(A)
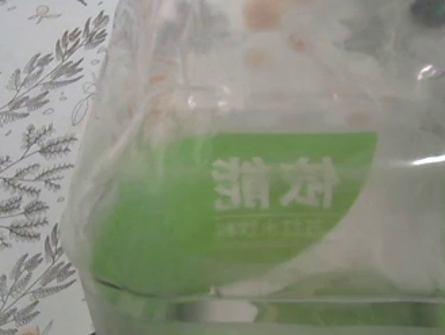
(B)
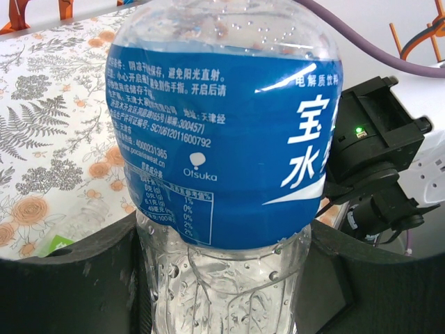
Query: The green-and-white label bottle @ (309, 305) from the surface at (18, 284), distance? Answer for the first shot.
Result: About 312 millimetres
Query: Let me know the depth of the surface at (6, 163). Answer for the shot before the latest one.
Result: About 370 millimetres
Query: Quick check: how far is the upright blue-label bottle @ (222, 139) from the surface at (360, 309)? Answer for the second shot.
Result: About 50 millimetres
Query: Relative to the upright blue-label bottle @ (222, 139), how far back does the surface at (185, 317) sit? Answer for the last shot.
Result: About 31 millimetres
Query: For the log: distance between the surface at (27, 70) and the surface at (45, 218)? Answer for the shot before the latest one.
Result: About 110 millimetres
